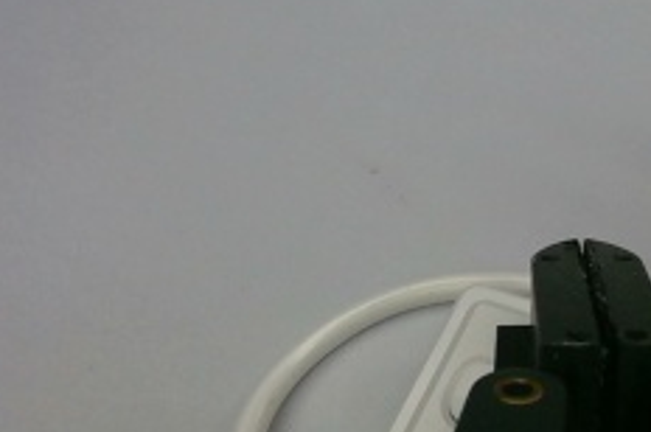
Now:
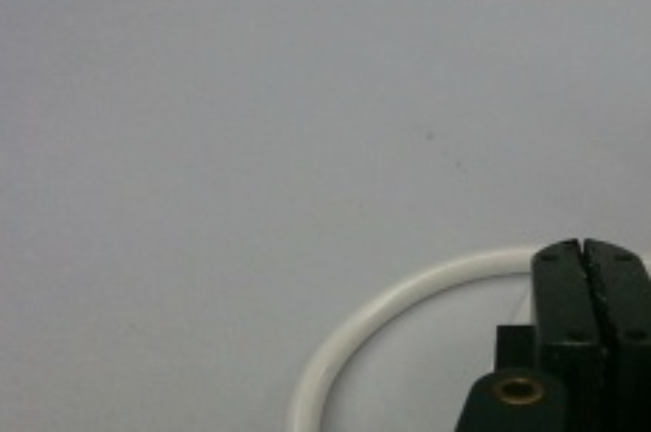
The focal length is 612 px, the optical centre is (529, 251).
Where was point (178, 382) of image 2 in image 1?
[128, 420]
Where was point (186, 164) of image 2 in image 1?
[142, 203]
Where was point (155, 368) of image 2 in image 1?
[106, 407]
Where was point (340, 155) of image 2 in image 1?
[291, 189]
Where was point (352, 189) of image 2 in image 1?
[301, 222]
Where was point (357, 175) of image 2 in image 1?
[306, 208]
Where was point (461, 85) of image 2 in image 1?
[410, 114]
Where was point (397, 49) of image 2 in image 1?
[348, 80]
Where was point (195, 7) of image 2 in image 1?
[154, 46]
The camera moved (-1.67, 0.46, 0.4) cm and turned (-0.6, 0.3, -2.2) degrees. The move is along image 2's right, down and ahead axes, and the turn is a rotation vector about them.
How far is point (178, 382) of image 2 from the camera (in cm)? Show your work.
In image 1: (128, 420)
Lens distortion: small
Without the rotation = (128, 420) rotated by (0.6, -0.3, 2.2) degrees = (118, 398)
Parallax in x = 118 - 178 = -60 px
Pixels from centre = 118 - 529 = -411 px
Depth = (focal length · move right - pixels from centre · move ahead) / parallax = (612 · (-1.67) - (-411) · 0.4) / (-60) = (-1022.04 - (-164.4)) / (-60) = -857.64 / (-60) = 14.3 cm
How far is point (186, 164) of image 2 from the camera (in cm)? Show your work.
In image 1: (142, 203)
Lens distortion: small
Without the rotation = (142, 203) rotated by (0.6, -0.3, 2.2) degrees = (139, 181)
Parallax in x = 139 - 186 = -47 px
Pixels from centre = 139 - 529 = -390 px
Depth = (focal length · move right - pixels from centre · move ahead) / parallax = (612 · (-1.67) - (-390) · 0.4) / (-47) = (-1022.04 - (-156)) / (-47) = -866.04 / (-47) = 18.4 cm
